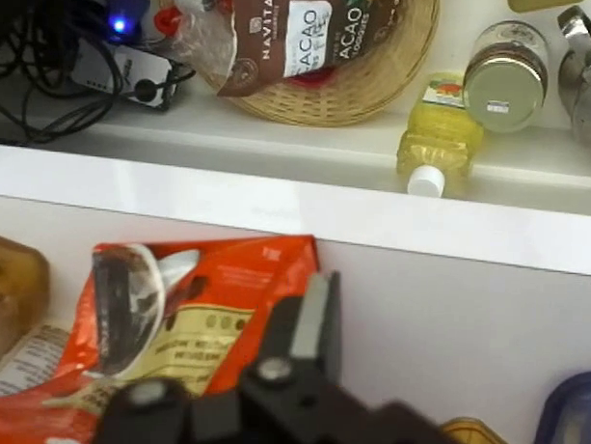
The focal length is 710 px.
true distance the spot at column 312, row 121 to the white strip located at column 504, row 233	51 centimeters
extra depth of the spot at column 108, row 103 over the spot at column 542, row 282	53 centimeters
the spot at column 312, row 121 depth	76 centimeters
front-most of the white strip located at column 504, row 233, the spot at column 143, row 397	the spot at column 143, row 397
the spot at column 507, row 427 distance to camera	30 centimeters
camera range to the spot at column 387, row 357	30 centimeters
